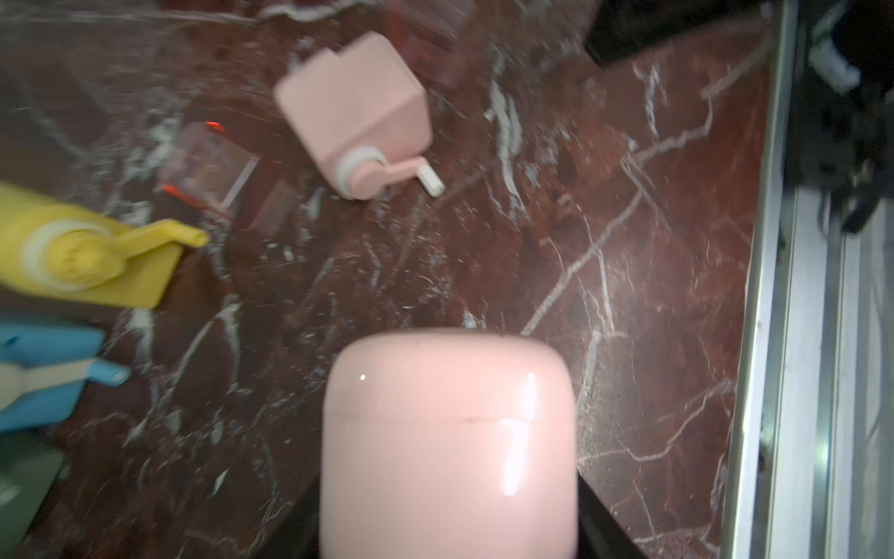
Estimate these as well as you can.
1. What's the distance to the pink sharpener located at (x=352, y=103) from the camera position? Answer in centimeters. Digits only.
18.8
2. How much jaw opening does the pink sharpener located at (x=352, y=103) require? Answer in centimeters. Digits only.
7.7
